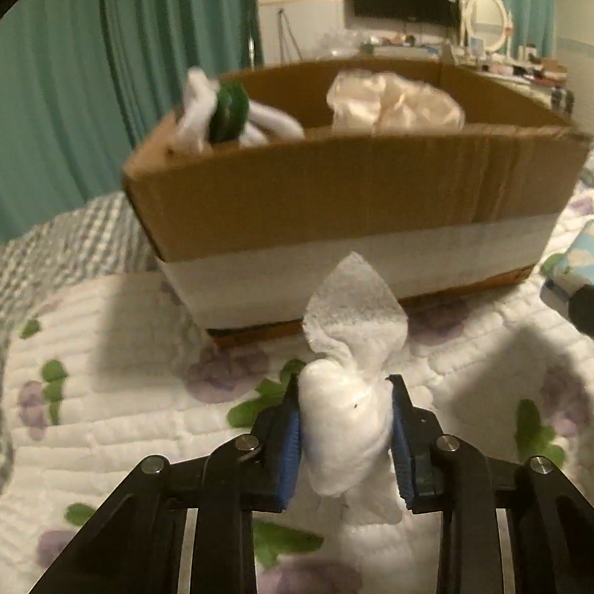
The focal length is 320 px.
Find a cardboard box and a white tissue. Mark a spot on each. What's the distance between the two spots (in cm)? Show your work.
Cardboard box: at (246, 230), depth ≈ 10.2 cm
White tissue: at (354, 322), depth ≈ 11.7 cm
Gap across the image ≈ 4.9 cm
Depth gap = 11.7 − 10.2 = 1.5 cm
Straight-line distance = √(gap across the image² + depth gap²) = √(4.9² + 1.5²) = 5.1 cm
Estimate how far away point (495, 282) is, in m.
0.169
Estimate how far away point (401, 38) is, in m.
1.258
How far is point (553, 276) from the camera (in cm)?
10.5
